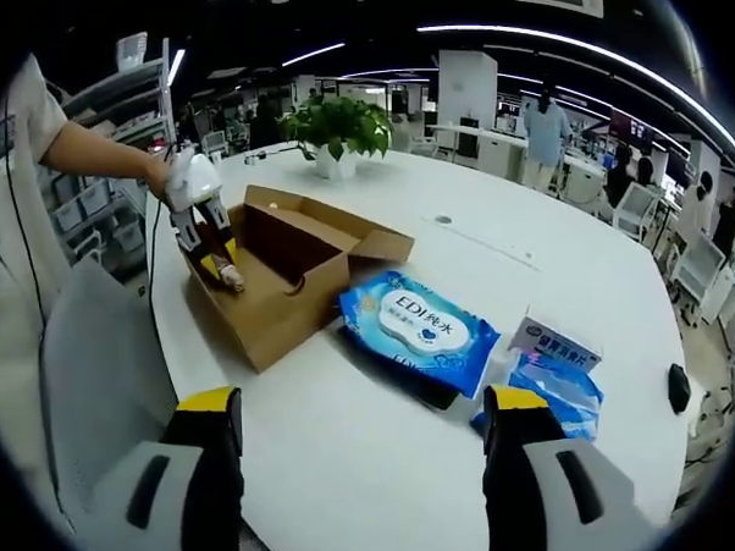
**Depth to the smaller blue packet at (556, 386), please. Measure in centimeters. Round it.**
approximately 18 cm

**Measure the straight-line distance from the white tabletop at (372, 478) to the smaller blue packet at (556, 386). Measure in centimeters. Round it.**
approximately 19 cm

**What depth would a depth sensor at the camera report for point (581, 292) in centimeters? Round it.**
approximately 36 cm

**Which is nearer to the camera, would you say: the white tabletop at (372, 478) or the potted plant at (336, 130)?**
the white tabletop

